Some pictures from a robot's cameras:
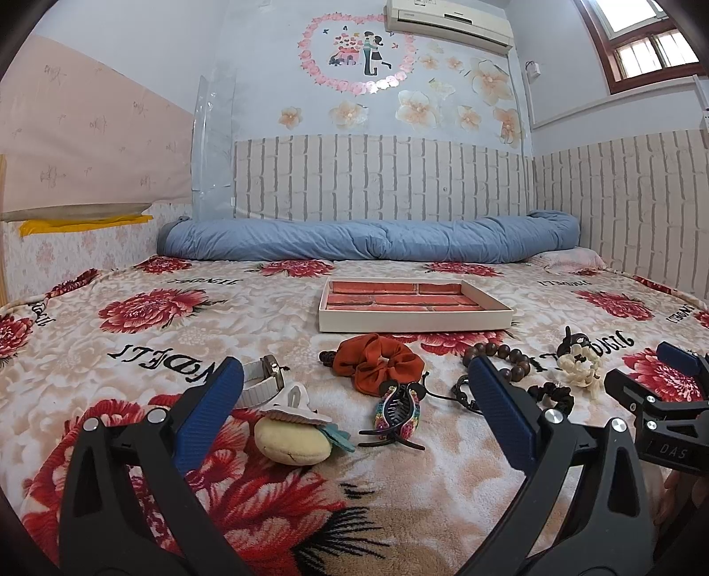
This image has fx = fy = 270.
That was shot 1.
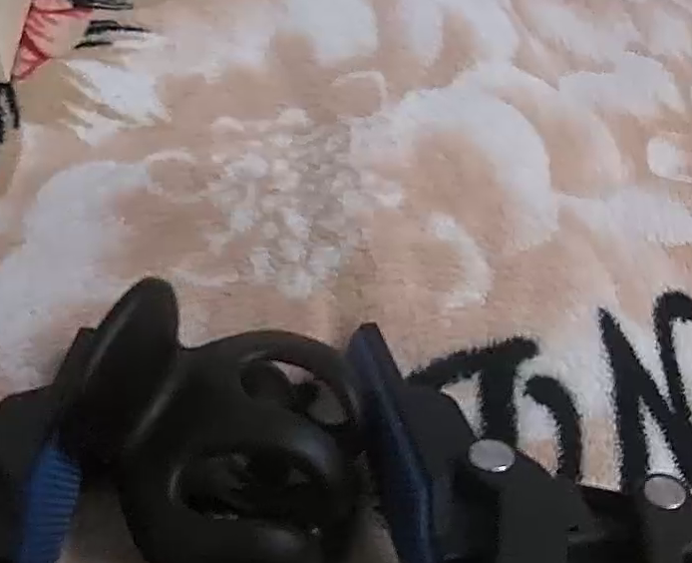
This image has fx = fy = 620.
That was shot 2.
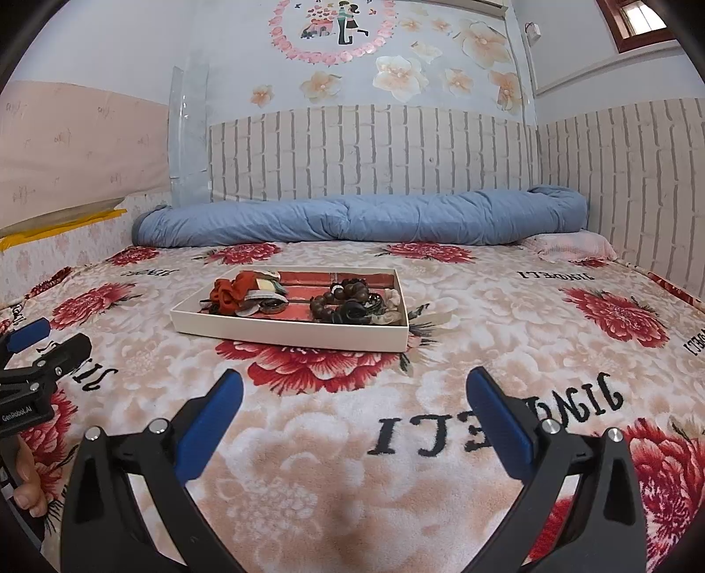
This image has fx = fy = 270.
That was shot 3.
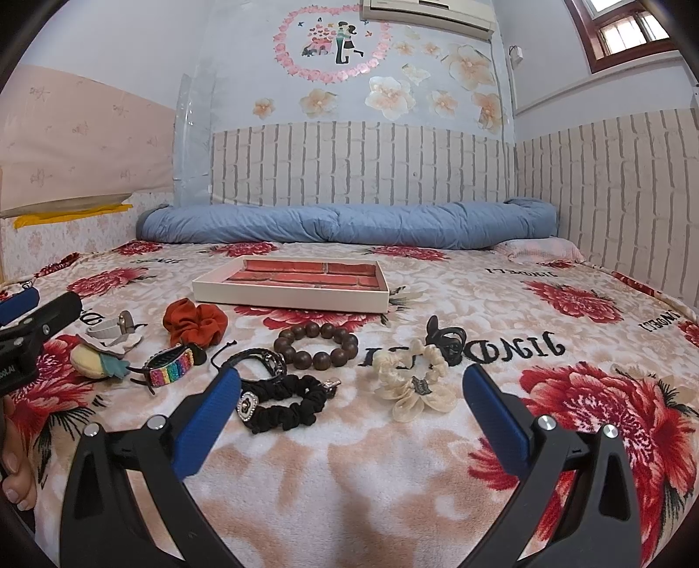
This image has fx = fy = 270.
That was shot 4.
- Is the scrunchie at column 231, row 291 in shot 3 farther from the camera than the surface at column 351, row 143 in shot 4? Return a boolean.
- false
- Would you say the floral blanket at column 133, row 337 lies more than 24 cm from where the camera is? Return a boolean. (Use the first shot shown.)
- true
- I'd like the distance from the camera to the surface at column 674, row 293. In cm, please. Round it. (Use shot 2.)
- 15 cm
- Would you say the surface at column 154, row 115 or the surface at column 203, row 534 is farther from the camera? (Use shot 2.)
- the surface at column 154, row 115
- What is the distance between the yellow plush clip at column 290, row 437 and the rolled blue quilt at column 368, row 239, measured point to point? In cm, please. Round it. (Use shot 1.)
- 93 cm
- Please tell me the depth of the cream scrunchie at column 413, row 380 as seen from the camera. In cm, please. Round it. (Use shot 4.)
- 21 cm
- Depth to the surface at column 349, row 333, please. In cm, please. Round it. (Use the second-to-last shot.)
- 31 cm
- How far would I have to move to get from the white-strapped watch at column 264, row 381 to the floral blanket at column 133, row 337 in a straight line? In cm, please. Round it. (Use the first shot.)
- 29 cm
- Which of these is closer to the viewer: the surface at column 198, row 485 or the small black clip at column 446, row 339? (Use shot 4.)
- the surface at column 198, row 485
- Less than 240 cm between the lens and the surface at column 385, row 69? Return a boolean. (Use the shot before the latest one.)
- true
